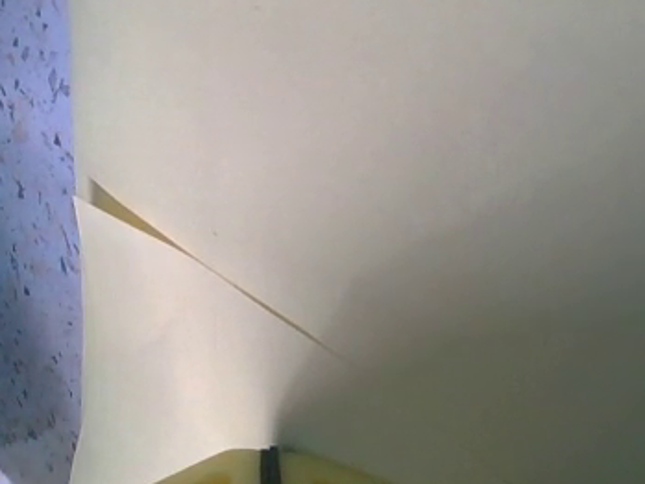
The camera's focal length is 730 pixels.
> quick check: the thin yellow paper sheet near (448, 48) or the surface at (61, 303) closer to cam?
thin yellow paper sheet near (448, 48)
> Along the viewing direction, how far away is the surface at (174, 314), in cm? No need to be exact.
10
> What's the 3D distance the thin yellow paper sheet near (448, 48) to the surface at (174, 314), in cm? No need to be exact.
6
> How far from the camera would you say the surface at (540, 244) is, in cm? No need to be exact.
6
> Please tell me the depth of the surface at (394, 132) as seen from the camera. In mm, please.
69
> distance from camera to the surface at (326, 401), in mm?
85
